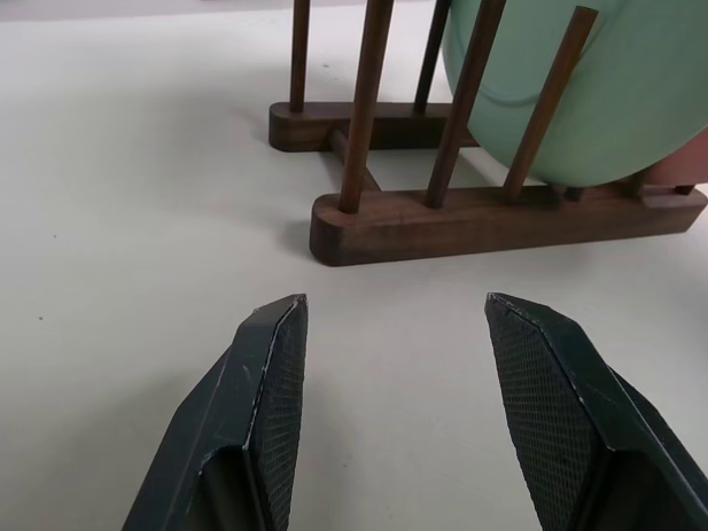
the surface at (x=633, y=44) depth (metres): 0.144
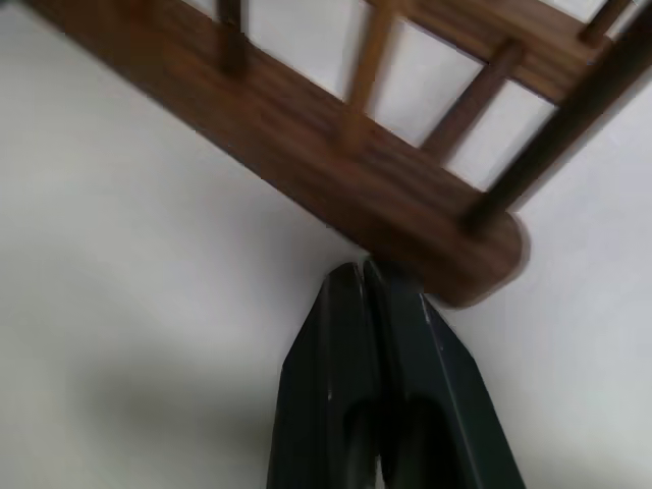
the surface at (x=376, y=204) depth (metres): 0.091
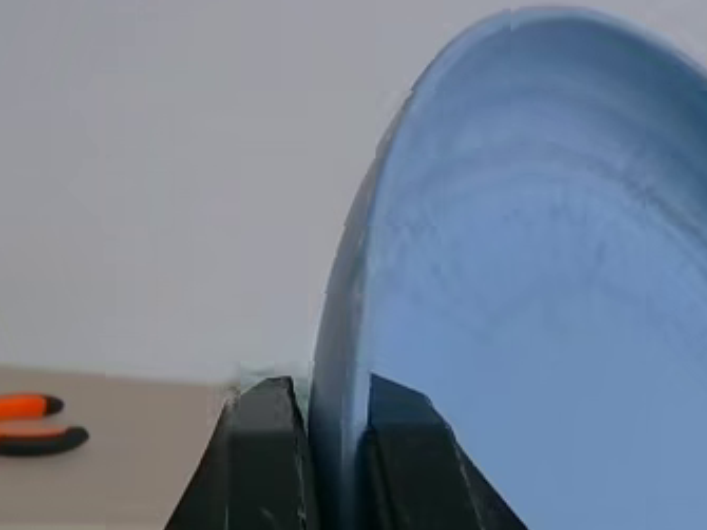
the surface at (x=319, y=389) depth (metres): 0.084
